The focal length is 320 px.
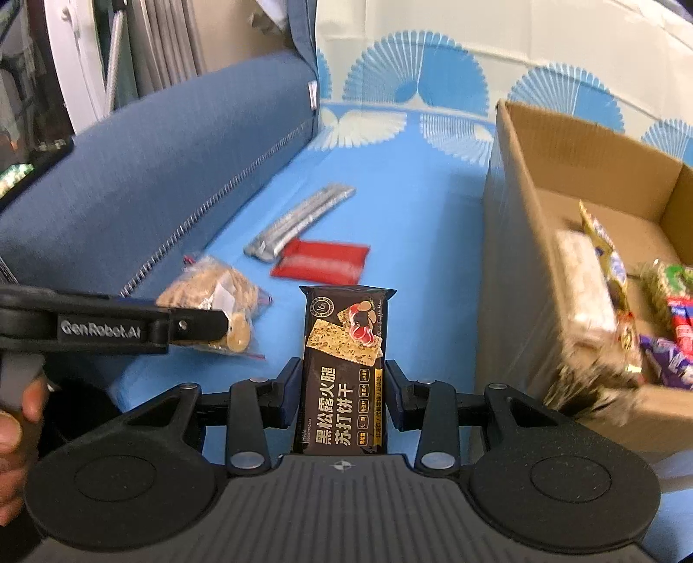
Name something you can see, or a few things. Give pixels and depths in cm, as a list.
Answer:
- dark cracker pack [344, 368]: 13.9 cm

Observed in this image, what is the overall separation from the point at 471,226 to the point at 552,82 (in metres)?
0.40

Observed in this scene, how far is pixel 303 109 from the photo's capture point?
50.6 cm

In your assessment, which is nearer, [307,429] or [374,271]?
[307,429]

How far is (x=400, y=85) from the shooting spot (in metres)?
0.51

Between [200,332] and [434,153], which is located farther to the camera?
[434,153]

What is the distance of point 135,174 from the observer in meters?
0.23

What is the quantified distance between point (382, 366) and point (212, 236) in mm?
293

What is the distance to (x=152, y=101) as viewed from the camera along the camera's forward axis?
0.925 feet

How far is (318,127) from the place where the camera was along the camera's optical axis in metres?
0.57

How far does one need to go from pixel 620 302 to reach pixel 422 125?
473mm

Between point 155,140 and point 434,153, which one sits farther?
point 434,153

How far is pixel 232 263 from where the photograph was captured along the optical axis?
315mm

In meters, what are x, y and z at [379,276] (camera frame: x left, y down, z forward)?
(-0.032, -0.013, 0.290)

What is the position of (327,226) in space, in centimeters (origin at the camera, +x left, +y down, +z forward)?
(1.7, -7.0, 34.8)

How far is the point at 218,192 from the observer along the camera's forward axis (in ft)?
1.15

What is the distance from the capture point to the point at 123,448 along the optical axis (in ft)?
0.17

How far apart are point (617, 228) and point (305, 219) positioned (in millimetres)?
370
